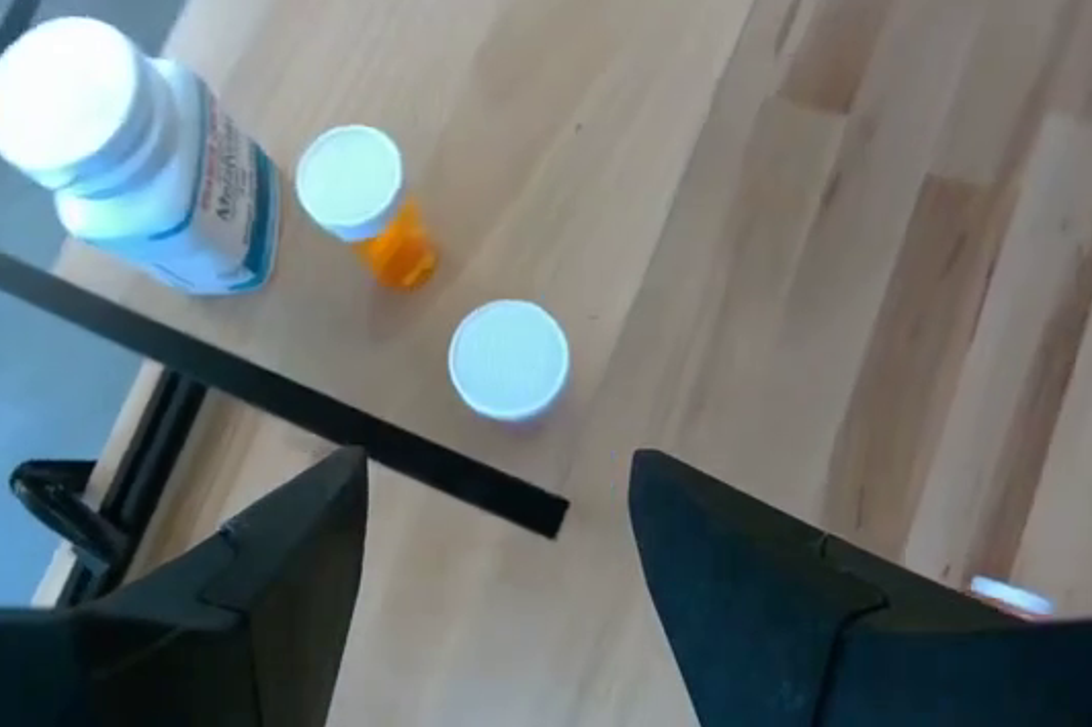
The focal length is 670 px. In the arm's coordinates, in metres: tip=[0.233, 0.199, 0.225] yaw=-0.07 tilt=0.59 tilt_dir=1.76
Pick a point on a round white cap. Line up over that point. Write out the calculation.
Round white cap: at (509, 359)
Where the gripper would land: (534, 492)
Error right in the picture ~ -0.003 m
Error up in the picture ~ 0.028 m
Picture right, in the arm's axes = (cos(yaw), sin(yaw)) = (cos(-0.07), sin(-0.07)) = (0.998, -0.070)
Picture up, in the arm's axes = (-sin(yaw), cos(yaw)) = (0.070, 0.998)
Move = error right * picture right + error up * picture up = -0.003 * (0.998, -0.070) + 0.028 * (0.070, 0.998) = (-0.001, 0.028) m
New position = tip + move = (0.233, 0.199) + (-0.001, 0.028) = (0.232, 0.227) m
Distance to move = sqrt((-0.001)**2 + 0.028**2) = 0.028 m
Lined up before the move (within 0.02 m)? 0.028 >= 0.02, so no
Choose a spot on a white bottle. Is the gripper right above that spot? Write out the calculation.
White bottle: at (107, 123)
Where the gripper would land: (534, 492)
Error right in the picture ~ -0.089 m
Error up in the picture ~ 0.080 m
Picture right, in the arm's axes = (cos(yaw), sin(yaw)) = (cos(-0.07), sin(-0.07)) = (0.998, -0.070)
Picture up, in the arm's axes = (-sin(yaw), cos(yaw)) = (0.070, 0.998)
Move = error right * picture right + error up * picture up = -0.089 * (0.998, -0.070) + 0.080 * (0.070, 0.998) = (-0.083, 0.086) m
New position = tip + move = (0.233, 0.199) + (-0.083, 0.086) = (0.150, 0.285) m
Distance to move = sqrt((-0.083)**2 + 0.086**2) = 0.120 m
Lined up (within 0.02 m)? 0.120 >= 0.02, so no
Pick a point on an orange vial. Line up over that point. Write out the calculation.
Orange vial: at (353, 197)
Where the gripper would land: (534, 492)
Error right in the picture ~ -0.038 m
Error up in the picture ~ 0.069 m
Picture right, in the arm's axes = (cos(yaw), sin(yaw)) = (cos(-0.07), sin(-0.07)) = (0.998, -0.070)
Picture up, in the arm's axes = (-sin(yaw), cos(yaw)) = (0.070, 0.998)
Move = error right * picture right + error up * picture up = -0.038 * (0.998, -0.070) + 0.069 * (0.070, 0.998) = (-0.033, 0.072) m
New position = tip + move = (0.233, 0.199) + (-0.033, 0.072) = (0.200, 0.271) m
Distance to move = sqrt((-0.033)**2 + 0.072**2) = 0.079 m
Lined up before the move (within 0.02 m)? 0.079 >= 0.02, so no
